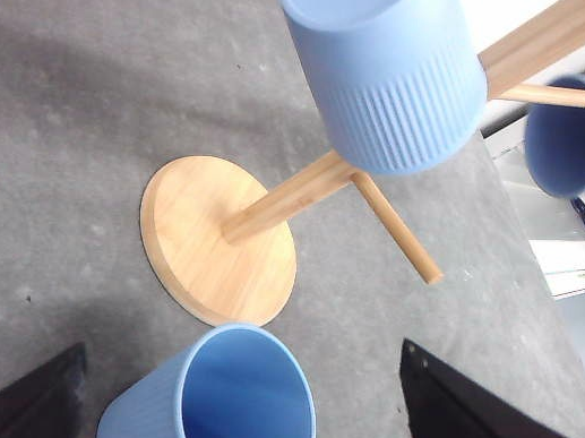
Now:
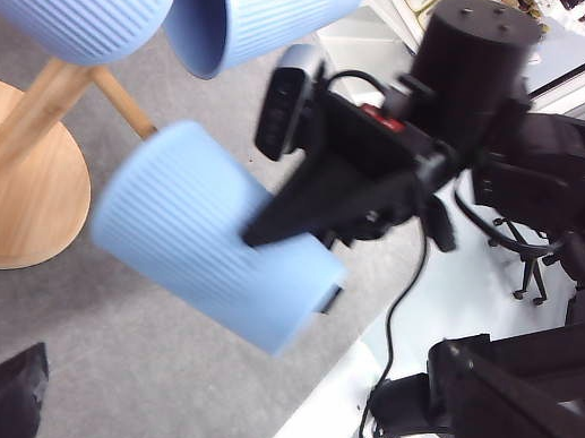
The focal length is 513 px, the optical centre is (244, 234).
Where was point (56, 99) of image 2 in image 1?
[312, 192]
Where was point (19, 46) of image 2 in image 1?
[258, 145]
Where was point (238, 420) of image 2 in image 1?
out of view
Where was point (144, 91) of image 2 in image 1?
[345, 198]
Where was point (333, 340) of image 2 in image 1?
out of view
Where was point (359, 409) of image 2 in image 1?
out of view
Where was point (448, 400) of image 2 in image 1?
on the gripper
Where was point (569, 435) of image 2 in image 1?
on the gripper
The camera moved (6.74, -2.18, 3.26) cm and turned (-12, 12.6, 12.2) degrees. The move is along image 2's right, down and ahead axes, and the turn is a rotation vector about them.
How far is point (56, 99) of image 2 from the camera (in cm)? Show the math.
In image 1: (312, 192)
Lens distortion: small
Corrected for the turn = (312, 192) rotated by (12, -12.6, -12.2) degrees = (177, 79)
Parallax in x = 177 - 56 = 121 px
Pixels from centre = 177 - 244 = -67 px
Depth = (focal length × move right - pixels from centre × move ahead) / parallax = (513 × 6.74 - (-67) × 3.26) / 121 = (3457.62 - (-218.42)) / 121 = 3676.04 / 121 = 30.4 cm
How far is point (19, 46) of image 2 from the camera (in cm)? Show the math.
In image 1: (258, 145)
Lens distortion: small
Corrected for the turn = (258, 145) rotated by (12, -12.6, -12.2) degrees = (108, 37)
Parallax in x = 108 - 19 = 89 px
Pixels from centre = 108 - 244 = -136 px
Depth = (focal length × move right - pixels from centre × move ahead) / parallax = (513 × 6.74 - (-136) × 3.26) / 89 = (3457.62 - (-443.36)) / 89 = 3900.98 / 89 = 43.8 cm
